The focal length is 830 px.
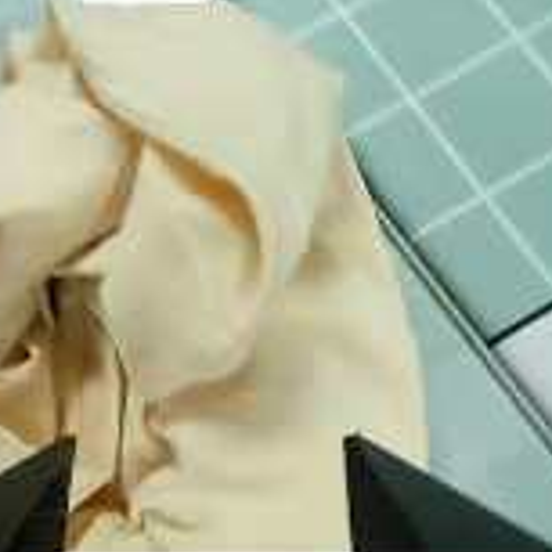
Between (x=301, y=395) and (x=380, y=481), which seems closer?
(x=380, y=481)

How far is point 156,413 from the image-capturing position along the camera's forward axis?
0.31 metres

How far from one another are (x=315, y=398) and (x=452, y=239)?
0.268 ft

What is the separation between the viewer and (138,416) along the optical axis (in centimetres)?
30.5

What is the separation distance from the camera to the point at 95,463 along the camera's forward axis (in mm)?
302

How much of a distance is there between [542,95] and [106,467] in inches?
8.85

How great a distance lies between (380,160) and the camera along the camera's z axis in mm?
337

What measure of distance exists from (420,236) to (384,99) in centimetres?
6.0

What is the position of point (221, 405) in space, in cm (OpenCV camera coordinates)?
(-2.0, 4.9, 30.7)

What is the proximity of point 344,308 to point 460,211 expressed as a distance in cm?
6.1

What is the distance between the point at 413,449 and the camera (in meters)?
0.30

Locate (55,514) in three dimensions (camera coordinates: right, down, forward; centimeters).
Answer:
(-4.7, 5.1, 17.3)

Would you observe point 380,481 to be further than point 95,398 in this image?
No

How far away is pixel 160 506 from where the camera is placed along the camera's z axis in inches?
11.72

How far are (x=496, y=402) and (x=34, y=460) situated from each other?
189 millimetres

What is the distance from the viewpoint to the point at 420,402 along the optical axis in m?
0.30

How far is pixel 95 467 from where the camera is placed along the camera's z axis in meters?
0.30

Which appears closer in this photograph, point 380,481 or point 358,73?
point 380,481

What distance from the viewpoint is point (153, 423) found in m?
0.30

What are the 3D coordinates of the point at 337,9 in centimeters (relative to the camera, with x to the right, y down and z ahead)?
(2.6, -11.3, 35.8)

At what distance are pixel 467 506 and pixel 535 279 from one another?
0.599 feet
